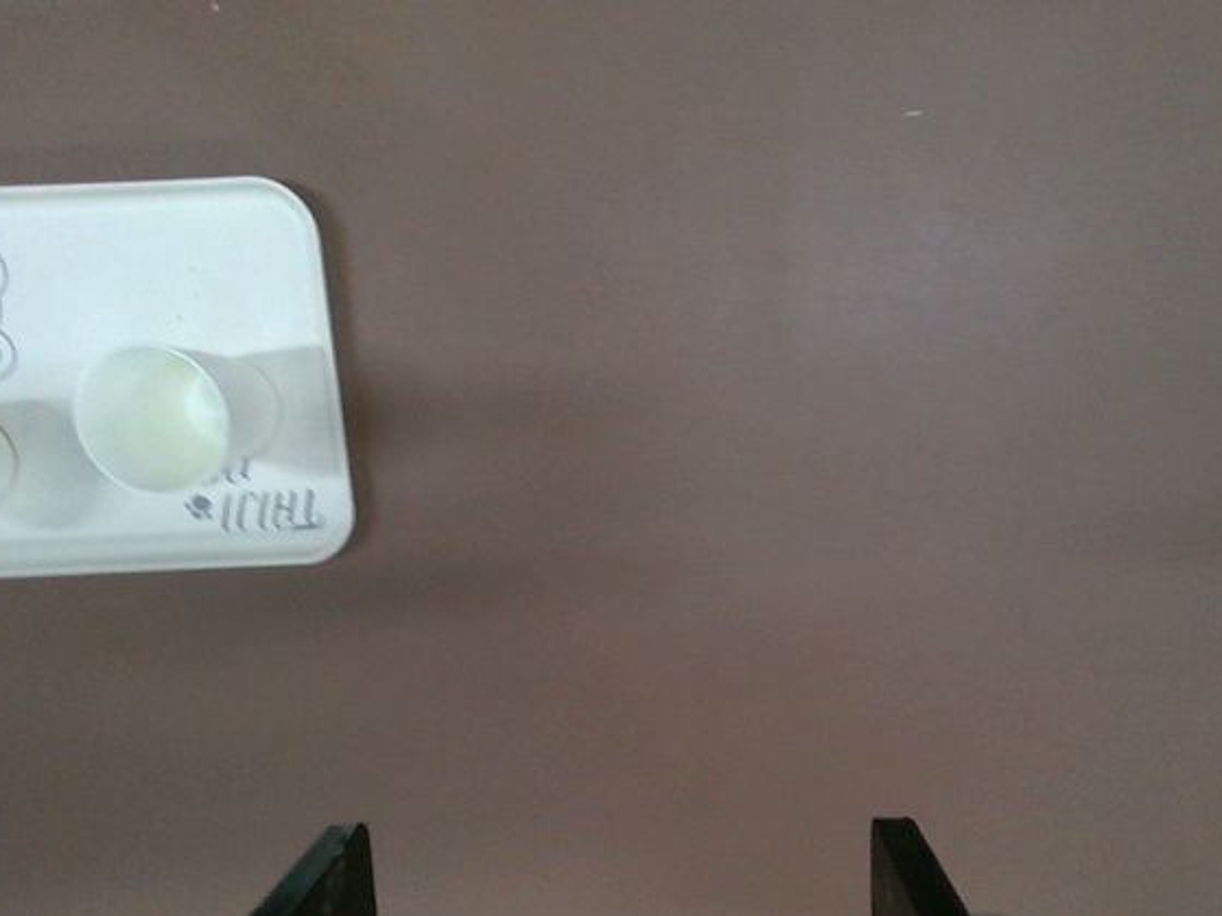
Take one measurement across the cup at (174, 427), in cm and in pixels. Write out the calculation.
Physical size ≈ 7.8 cm
Edges: (174, 350), (174, 490)
Size in the image = 490 - 350 = 140 px
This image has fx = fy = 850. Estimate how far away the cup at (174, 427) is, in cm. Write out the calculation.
Depth = focal length · physical size / size in the image = 850 · 7.8 / 140 = 47.4 cm
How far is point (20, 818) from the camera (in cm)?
56.1
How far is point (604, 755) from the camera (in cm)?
55.3
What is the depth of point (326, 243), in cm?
48.0
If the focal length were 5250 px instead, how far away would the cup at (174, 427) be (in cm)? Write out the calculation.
Depth = focal length · physical size / size in the image = 5250 · 7.8 / 140 = 292.5 cm
